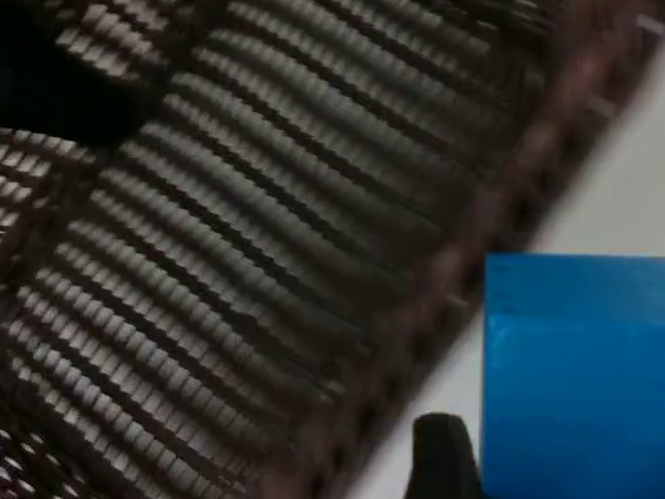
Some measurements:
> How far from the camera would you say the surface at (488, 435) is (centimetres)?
10.5 centimetres
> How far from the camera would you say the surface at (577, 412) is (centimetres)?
10.2 centimetres
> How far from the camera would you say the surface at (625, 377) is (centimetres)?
10.0 centimetres
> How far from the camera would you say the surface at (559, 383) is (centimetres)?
10.1 centimetres
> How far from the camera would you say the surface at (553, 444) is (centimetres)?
10.3 centimetres
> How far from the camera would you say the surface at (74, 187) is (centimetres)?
40.3 centimetres
